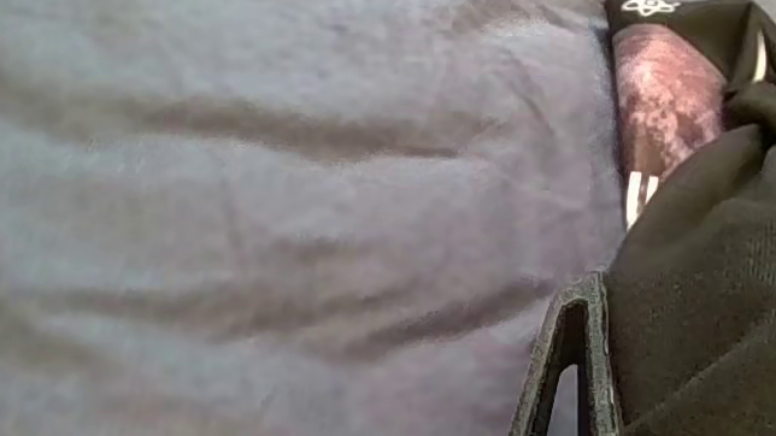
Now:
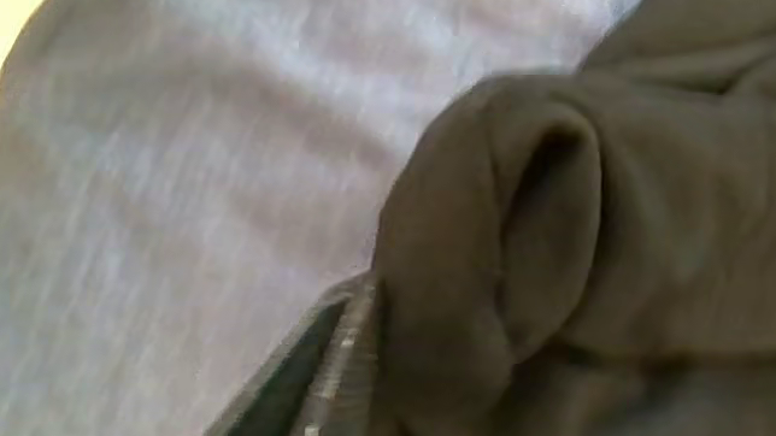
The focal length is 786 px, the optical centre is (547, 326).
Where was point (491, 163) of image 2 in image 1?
moved
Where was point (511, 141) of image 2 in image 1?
moved
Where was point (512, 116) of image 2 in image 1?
moved
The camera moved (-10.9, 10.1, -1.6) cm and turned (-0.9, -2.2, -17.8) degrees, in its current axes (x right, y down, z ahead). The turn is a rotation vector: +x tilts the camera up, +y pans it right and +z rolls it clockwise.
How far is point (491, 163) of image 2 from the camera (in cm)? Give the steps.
Same point in image 1: it moved, so can't triangulate
Depth by eye ≈ 11.5 cm
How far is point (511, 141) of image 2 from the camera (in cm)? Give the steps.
Same point in image 1: it moved, so can't triangulate
Depth by eye ≈ 11.5 cm
